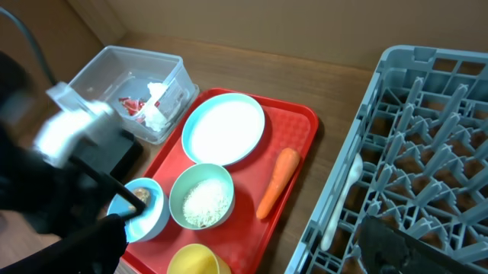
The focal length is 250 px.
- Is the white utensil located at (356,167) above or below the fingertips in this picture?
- Above.
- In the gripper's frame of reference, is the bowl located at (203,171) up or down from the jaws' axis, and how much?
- Down 0.179 metres.
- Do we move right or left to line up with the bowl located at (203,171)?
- Left.
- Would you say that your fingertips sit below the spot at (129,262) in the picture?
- No.
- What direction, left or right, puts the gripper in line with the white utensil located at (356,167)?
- Right.
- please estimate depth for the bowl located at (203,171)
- 0.459 metres.
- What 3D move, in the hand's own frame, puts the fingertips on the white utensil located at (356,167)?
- Right 0.173 metres / down 0.127 metres / forward 0.250 metres.
